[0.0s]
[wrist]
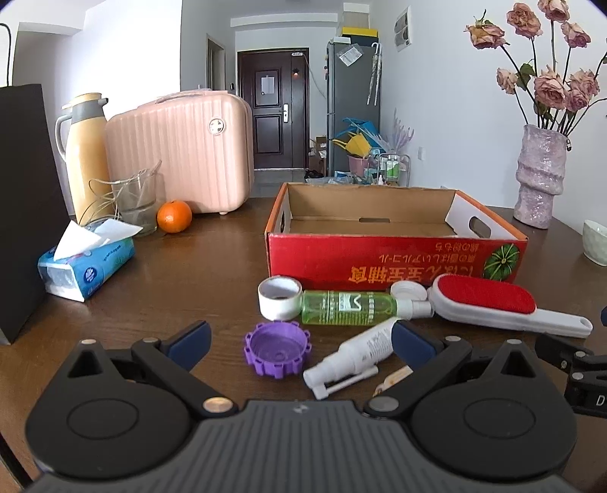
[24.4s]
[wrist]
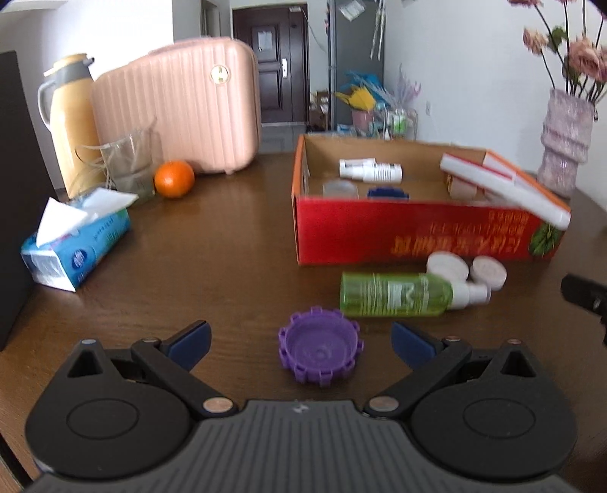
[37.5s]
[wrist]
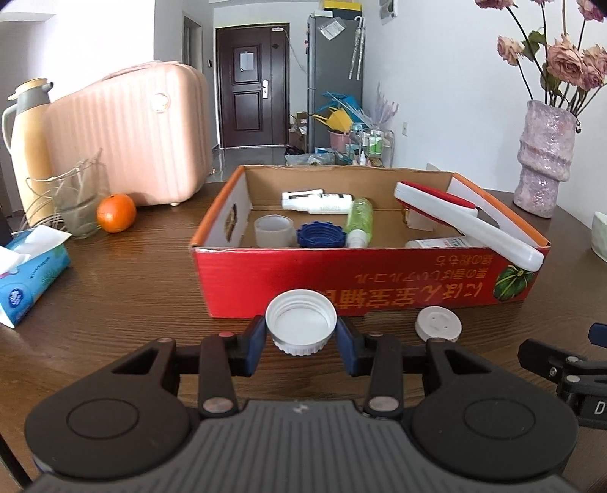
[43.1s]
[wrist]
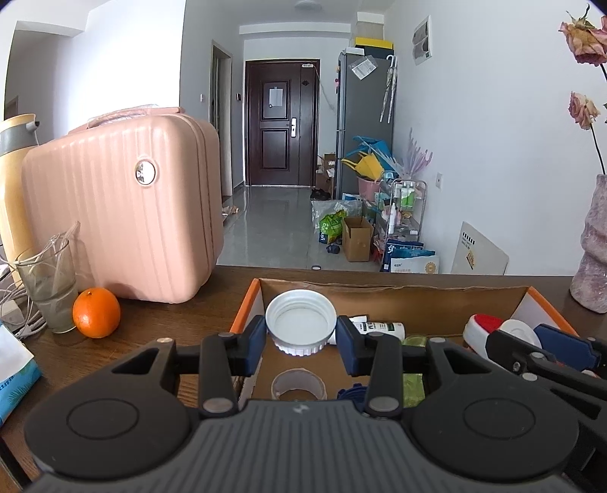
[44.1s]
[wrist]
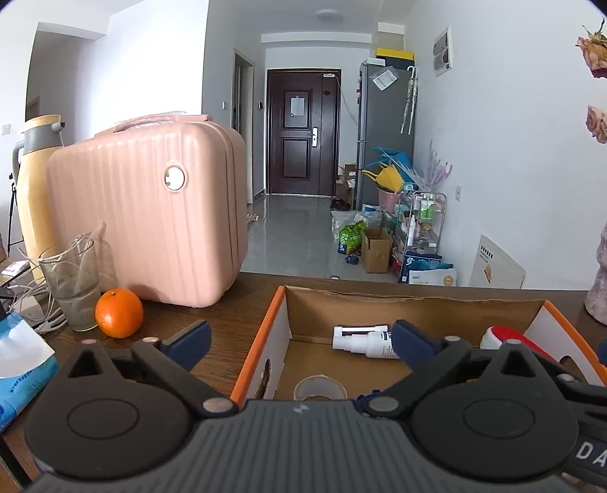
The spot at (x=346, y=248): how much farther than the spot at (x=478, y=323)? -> ~213.3 cm
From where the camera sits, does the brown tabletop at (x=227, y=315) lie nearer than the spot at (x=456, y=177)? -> yes
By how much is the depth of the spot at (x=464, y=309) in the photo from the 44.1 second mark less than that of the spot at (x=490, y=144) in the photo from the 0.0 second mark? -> 69.5 cm
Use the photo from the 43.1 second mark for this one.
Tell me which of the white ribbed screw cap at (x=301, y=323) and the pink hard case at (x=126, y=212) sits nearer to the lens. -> the white ribbed screw cap
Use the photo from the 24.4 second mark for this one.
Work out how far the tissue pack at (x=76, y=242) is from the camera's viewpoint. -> ~23.9 cm
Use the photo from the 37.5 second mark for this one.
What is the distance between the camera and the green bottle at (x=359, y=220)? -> ~32.4 cm
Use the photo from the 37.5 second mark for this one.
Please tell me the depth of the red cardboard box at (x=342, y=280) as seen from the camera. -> ~20.7 cm
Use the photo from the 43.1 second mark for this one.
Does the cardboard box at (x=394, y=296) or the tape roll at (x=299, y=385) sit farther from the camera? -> the cardboard box
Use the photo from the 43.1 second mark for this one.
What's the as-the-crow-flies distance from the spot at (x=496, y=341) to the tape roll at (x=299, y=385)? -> ~15.9 cm
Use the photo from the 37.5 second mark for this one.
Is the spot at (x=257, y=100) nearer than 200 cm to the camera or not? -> no
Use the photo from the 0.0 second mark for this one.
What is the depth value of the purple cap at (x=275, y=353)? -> ~22.7 cm
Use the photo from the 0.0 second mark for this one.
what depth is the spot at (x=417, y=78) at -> ~165.1 cm
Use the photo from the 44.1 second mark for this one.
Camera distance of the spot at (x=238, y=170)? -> ~35.6 cm
